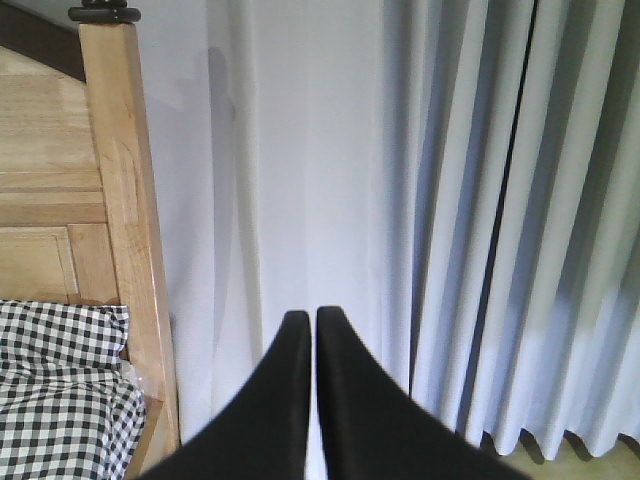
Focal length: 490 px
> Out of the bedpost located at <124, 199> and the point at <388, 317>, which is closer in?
It looks like the bedpost located at <124, 199> is nearer.
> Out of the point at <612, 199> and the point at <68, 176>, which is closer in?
It looks like the point at <68, 176> is nearer.
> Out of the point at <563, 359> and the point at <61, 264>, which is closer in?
It looks like the point at <61, 264> is nearer.
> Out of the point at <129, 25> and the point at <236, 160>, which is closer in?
It looks like the point at <129, 25> is nearer.
